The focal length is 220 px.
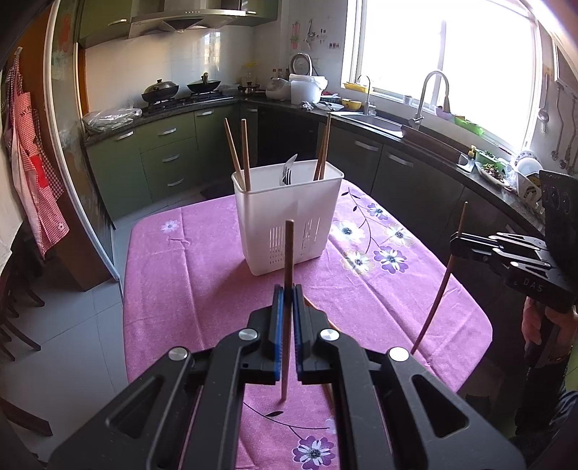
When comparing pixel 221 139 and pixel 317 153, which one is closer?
pixel 317 153

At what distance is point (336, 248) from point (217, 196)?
63.22 inches

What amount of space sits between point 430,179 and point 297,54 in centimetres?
139.8

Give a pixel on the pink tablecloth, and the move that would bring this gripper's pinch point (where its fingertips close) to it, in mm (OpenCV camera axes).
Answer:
[202, 275], offset (-140, 28, 216)

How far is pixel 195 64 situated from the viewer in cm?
150.4

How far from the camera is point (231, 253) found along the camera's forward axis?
1.271ft

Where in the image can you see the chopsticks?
(245, 156)

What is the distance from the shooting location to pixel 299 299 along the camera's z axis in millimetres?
109

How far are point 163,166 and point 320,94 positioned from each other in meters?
1.276

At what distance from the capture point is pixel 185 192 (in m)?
1.770

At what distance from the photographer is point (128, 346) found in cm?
23.3

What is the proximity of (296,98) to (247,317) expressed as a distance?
4.660 feet

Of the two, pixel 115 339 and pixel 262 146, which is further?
pixel 262 146

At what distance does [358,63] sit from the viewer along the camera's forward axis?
1.285 meters

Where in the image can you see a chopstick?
(288,253)

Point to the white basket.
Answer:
(285, 217)

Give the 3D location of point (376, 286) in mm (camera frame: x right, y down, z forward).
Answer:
(151, 82, 346)

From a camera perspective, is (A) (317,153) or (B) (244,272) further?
(A) (317,153)

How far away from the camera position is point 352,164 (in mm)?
1042

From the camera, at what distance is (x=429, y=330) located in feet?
0.916

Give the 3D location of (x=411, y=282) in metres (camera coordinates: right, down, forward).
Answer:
(0.227, 0.082, 0.353)
